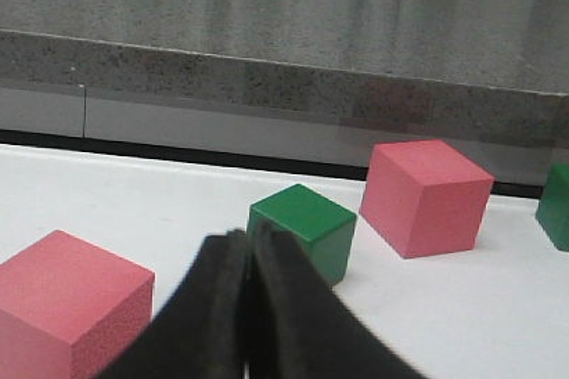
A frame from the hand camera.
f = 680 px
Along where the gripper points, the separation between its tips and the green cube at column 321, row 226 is 259 mm.
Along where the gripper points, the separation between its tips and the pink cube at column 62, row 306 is 155 mm.
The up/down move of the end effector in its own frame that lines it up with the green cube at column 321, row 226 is 127 mm down.
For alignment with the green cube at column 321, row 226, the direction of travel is right.
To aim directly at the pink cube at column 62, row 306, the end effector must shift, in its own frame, down.
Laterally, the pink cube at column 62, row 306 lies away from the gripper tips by 78 mm left.
